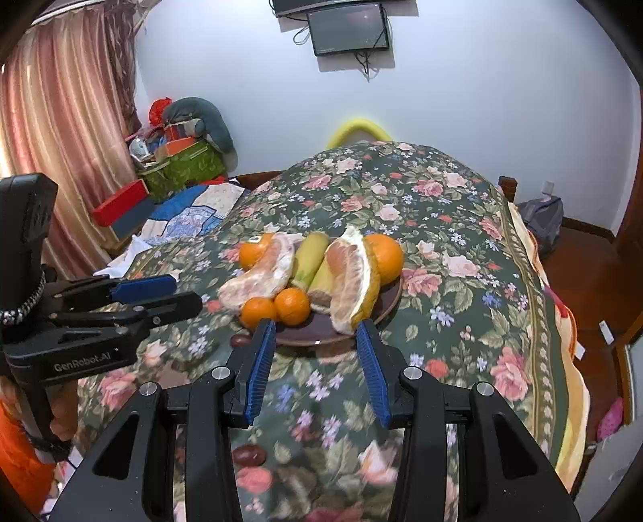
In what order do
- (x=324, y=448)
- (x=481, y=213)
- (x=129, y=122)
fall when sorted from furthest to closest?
1. (x=129, y=122)
2. (x=481, y=213)
3. (x=324, y=448)

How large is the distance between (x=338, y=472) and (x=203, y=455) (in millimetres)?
150

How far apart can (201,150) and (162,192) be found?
395mm

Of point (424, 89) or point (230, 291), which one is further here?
point (424, 89)

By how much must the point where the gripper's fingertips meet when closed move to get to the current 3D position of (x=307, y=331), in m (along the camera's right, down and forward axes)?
(-0.007, 0.027, 0.108)

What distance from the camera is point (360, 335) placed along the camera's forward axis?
4.28 inches

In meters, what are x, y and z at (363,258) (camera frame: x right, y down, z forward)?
(0.044, -0.007, 0.223)

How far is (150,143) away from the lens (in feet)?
4.503

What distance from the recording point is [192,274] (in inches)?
13.33

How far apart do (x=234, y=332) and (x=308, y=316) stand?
86 millimetres

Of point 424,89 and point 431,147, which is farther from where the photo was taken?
point 424,89

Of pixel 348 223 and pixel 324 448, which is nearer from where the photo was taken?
pixel 324 448

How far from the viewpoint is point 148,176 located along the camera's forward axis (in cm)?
134.7

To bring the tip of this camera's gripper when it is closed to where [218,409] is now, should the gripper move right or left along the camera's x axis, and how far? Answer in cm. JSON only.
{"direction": "left", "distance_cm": 2.9}

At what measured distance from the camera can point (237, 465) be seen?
146mm

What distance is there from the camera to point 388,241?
259 mm

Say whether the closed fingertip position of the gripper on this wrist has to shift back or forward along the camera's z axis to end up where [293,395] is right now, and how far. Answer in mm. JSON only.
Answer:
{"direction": "forward", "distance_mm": 67}

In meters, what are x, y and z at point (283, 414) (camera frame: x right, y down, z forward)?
(-0.026, 0.126, 0.182)

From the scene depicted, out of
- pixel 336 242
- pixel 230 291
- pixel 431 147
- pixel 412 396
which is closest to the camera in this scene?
pixel 412 396

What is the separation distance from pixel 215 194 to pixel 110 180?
1.055 m

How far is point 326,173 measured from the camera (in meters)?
0.561

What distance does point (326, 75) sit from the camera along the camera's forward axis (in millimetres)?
1078

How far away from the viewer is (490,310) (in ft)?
0.746

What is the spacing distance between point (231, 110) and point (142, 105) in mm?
966

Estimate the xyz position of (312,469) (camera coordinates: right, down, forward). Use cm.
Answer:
(-0.1, 15.3, 14.2)

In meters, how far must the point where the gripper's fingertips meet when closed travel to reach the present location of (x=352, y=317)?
0.075

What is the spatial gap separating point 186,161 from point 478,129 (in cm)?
175.2
